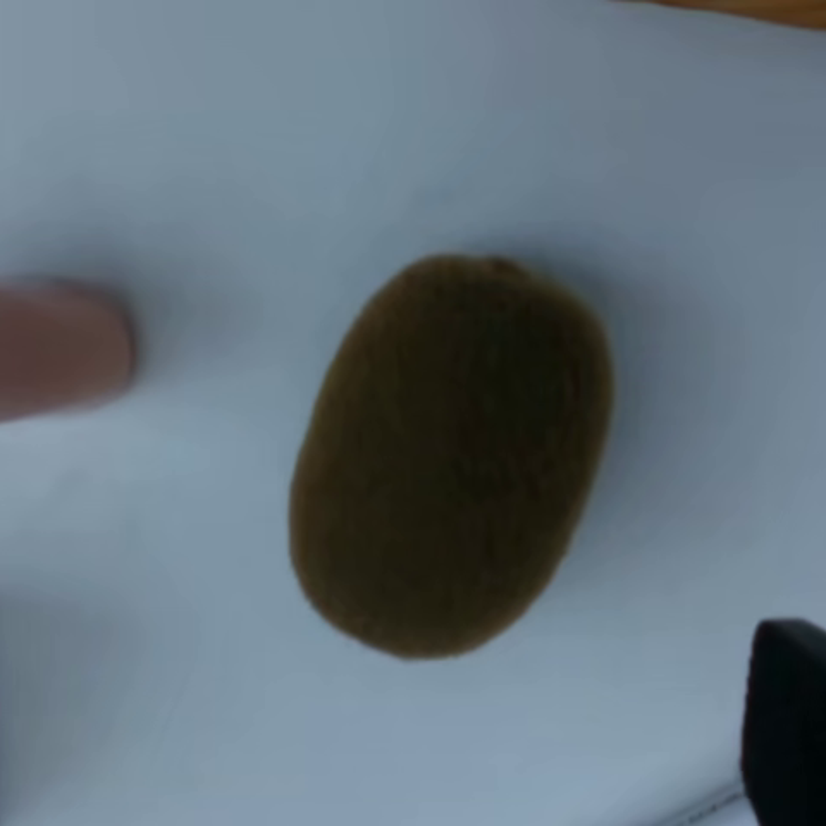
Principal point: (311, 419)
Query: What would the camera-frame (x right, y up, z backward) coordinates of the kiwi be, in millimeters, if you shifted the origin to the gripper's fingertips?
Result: 20, 24, -63
